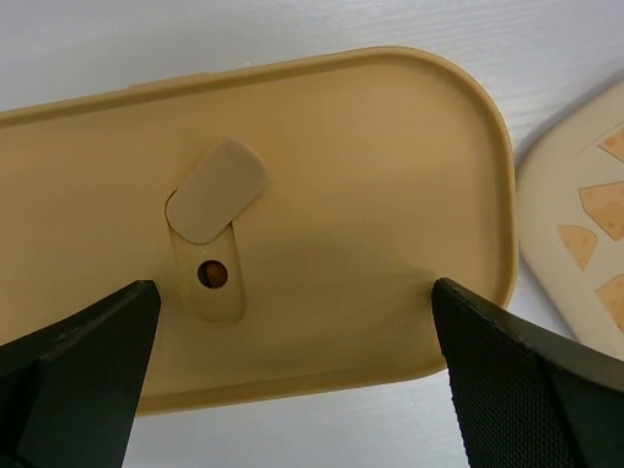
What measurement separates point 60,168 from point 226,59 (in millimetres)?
73

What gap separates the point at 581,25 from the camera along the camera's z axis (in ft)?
0.584

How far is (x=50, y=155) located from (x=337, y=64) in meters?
0.092

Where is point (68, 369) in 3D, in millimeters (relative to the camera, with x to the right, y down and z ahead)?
(-47, 26, 90)

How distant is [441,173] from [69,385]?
116 mm

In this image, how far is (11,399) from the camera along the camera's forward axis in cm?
7.3

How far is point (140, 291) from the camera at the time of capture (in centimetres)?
13.4

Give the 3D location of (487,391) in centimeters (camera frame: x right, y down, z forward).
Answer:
(4.0, 3.6, 11.0)

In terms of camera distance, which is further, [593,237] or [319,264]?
[593,237]

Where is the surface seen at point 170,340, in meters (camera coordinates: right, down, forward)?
(-0.047, 0.035, 0.157)

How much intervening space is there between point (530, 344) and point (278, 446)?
0.485 feet

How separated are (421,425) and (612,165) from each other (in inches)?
5.06

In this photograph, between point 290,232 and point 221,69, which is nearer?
point 290,232

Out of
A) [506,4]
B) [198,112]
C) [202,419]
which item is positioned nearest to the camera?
[198,112]

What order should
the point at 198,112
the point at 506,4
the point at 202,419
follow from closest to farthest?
the point at 198,112
the point at 506,4
the point at 202,419

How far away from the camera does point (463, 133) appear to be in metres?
0.148

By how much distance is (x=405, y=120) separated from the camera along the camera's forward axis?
0.480ft

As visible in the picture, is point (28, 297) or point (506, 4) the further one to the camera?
point (506, 4)

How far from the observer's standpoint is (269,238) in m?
0.151

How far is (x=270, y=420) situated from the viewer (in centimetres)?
20.8

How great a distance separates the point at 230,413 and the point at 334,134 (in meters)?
0.131

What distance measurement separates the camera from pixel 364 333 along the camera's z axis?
6.22 inches

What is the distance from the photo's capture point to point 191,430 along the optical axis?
0.208 metres
